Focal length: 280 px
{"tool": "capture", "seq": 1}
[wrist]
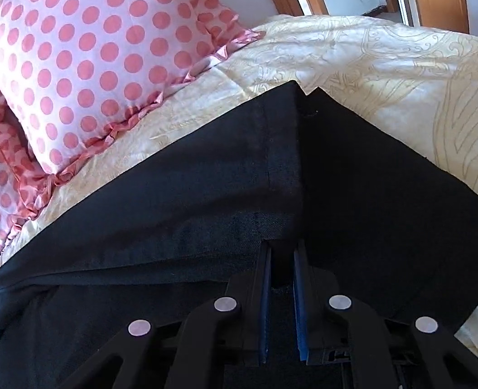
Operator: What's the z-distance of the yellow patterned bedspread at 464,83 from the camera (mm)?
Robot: 139 mm.
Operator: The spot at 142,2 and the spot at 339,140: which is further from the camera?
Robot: The spot at 142,2.
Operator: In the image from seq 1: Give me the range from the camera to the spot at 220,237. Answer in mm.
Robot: 144 mm.
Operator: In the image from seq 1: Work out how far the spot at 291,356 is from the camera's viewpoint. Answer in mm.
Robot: 102 mm.
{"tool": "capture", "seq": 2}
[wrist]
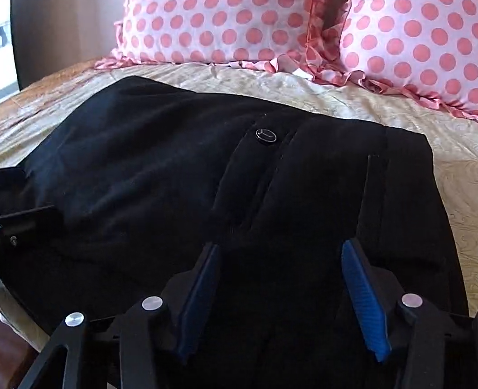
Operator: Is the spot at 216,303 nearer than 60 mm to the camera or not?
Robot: No.
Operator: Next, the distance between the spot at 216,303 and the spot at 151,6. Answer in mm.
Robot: 571 mm.
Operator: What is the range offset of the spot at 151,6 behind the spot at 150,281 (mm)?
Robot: 335 mm.
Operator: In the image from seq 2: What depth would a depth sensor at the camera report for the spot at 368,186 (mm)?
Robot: 143 mm.
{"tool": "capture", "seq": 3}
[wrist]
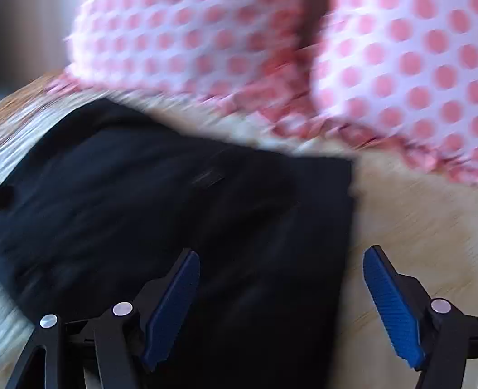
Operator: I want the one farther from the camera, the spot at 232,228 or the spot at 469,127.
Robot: The spot at 469,127.
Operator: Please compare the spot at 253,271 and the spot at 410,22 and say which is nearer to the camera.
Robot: The spot at 253,271.
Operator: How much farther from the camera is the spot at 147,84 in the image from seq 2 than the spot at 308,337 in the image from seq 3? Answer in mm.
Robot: 134 mm.
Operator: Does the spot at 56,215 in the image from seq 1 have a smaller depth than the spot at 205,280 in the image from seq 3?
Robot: No.
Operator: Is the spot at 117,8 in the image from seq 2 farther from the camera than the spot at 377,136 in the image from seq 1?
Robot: Yes.
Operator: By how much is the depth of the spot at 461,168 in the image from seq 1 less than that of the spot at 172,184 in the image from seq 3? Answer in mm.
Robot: 99 mm.
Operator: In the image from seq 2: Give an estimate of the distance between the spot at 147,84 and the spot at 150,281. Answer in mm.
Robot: 218 mm.
